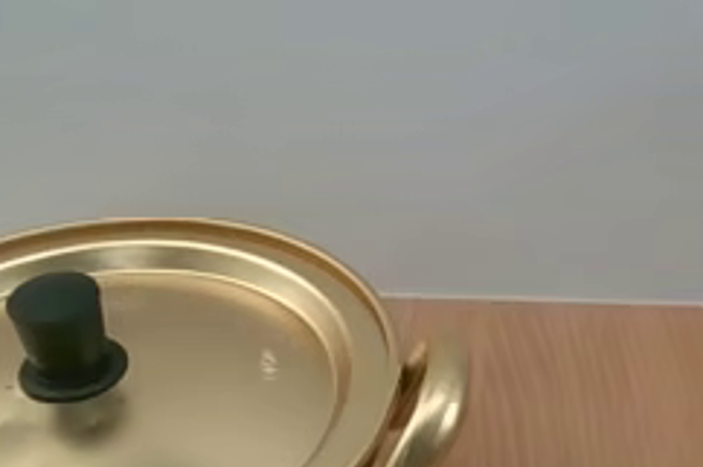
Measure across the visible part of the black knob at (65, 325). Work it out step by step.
Actual size: about 3.1 cm
Edges: (56, 272), (78, 398)
Size in pixels = sqrt((78 - 56)^2 + (398 - 272)^2) = 128 px
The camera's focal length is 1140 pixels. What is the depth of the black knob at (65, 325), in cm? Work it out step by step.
Depth = focal length * actual size / size in pixels = 1140 * 3.1 / 128 = 27.6 cm
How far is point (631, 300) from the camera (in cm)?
49.3
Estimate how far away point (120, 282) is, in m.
0.322
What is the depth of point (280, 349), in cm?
29.9
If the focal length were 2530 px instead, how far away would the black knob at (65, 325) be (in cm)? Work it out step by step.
Depth = focal length * actual size / size in pixels = 2530 * 3.1 / 128 = 61.3 cm
